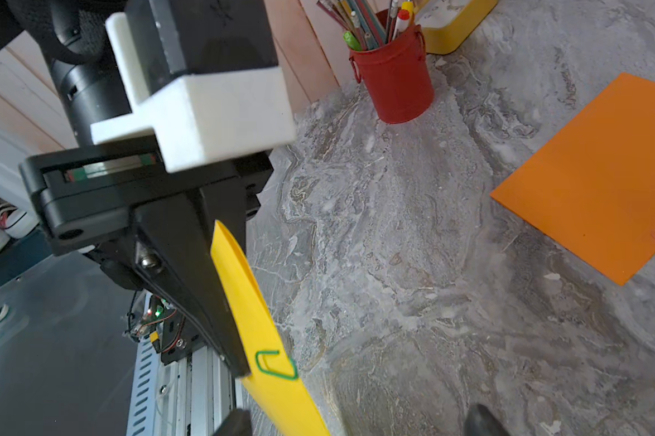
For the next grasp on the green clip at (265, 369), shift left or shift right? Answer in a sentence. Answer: Relative to my fingers, the green clip at (265, 369) is on my left.
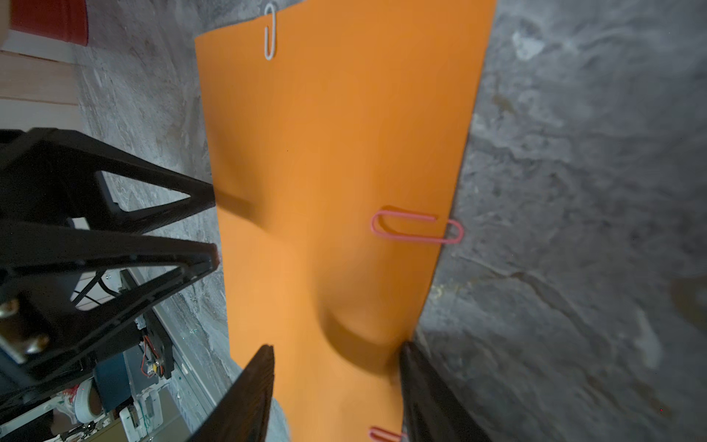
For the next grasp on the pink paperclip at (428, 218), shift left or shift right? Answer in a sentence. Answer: Relative to my fingers, the pink paperclip at (428, 218) is on my right.
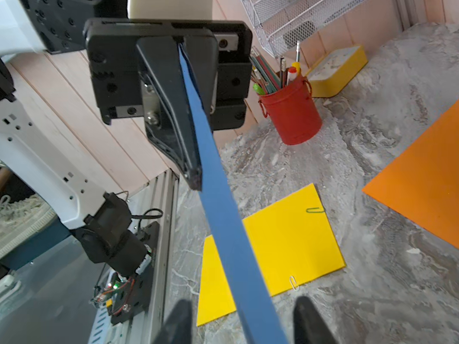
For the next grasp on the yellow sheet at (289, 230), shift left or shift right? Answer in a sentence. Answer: Relative to my fingers, the yellow sheet at (289, 230) is on my right.
